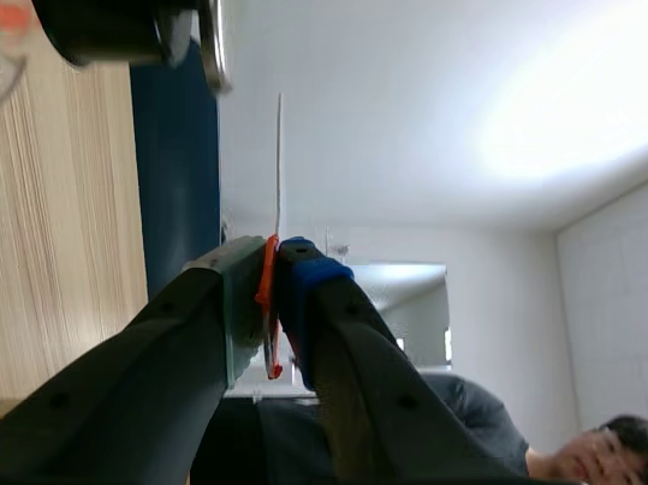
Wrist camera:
**Question:** For pixel (570,351) and pixel (636,15), how much farther from the camera is the first, in meters? Just the number.
**Answer:** 1.42

**Question:** Measure pixel (570,351) to pixel (242,201), straight line. Measure in meters. Just the number.
**Answer:** 1.98

**Question:** Quick one: depth of pixel (428,323), in meters? Just the number.
**Answer:** 2.88

**Question:** Please give distance of pixel (250,46) from pixel (636,15). Measure in meters. Just the number.
**Answer:** 1.01

**Question:** Tell me how far into the scene pixel (368,271) sits, measured from the camera. Measure in meters. Just the number.
**Answer:** 2.81

**Question:** What's the camera's distance to pixel (250,46), in meters? Just the number.
**Answer:** 1.33

**Question:** Say the depth of pixel (154,24). Measure in meters. Just the number.
**Answer:** 0.10

**Question:** Depth of pixel (242,201) from the viewer, in meters? Just the number.
**Answer:** 2.46

